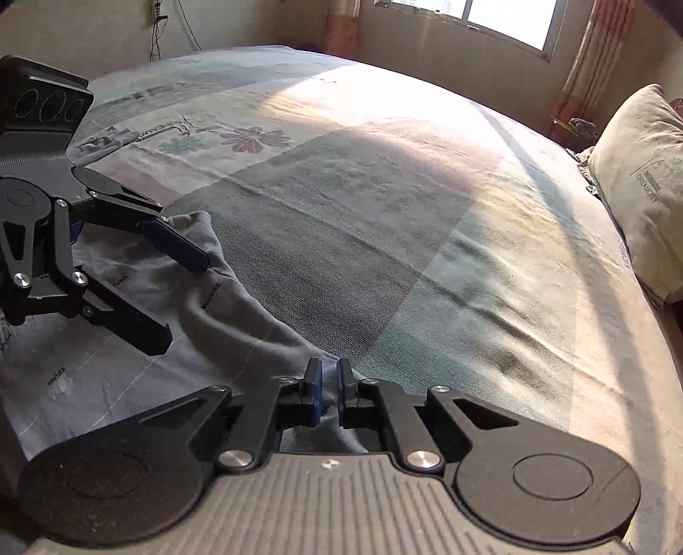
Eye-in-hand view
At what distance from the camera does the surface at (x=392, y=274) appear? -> 26.0cm
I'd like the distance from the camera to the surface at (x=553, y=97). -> 146.7cm
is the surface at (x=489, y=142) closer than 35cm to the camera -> Nope
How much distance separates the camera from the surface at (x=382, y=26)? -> 181.1cm
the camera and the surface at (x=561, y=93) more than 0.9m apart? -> Yep
